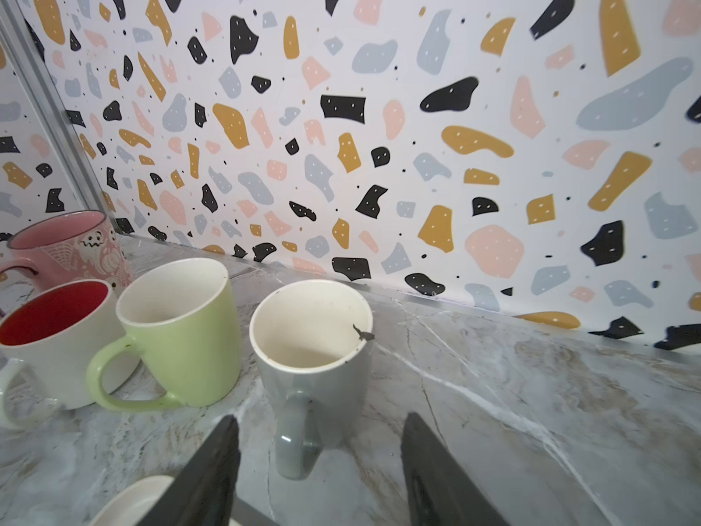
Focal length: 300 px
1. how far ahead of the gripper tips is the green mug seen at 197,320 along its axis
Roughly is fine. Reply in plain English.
Approx. 107 mm.
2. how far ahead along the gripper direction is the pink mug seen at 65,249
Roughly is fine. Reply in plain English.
About 197 mm, forward only.
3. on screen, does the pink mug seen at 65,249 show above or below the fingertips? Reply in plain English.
In the image, the pink mug seen at 65,249 is above the fingertips.
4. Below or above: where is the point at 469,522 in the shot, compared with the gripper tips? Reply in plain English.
The point at 469,522 appears below the gripper tips in the shot.
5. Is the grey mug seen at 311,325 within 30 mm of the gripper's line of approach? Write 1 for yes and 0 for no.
0
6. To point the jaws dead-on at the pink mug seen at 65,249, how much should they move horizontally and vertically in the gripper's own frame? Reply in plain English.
You'd move 250 mm to the left and 30 mm down.
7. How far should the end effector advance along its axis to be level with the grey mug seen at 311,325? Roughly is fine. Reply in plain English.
Approx. 121 mm.
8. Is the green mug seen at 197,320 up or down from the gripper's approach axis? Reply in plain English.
It's down in the gripper's frame.
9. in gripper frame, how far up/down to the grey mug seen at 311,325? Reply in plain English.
In gripper coordinates, the vertical correction needed to align with the grey mug seen at 311,325 is 56 mm down.
